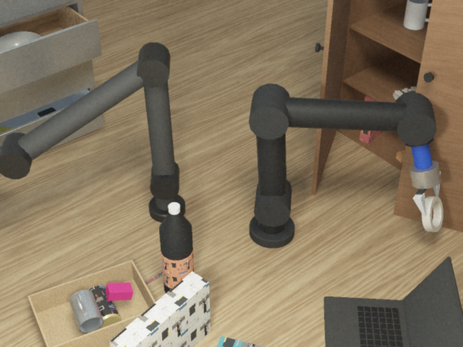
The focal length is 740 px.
(1) is the camera less than 1 m away from the bottle seen at (176, 247)
Write 1 for yes and 0 for no.
Solution: 0
(2) What's the as-the-crow-flies distance from the point at (45, 300) to the bottle seen at (176, 247)?
Solution: 0.40 m
(3) For the log: distance between the mug seen at (86, 311) and the point at (337, 36)?
Solution: 1.08 m
(4) Who is nearer to the camera, the point at (337, 36) or the mug seen at (86, 311)?
Solution: the mug seen at (86, 311)
(5) Report the depth value at the point at (158, 103).
Solution: 2.07 m
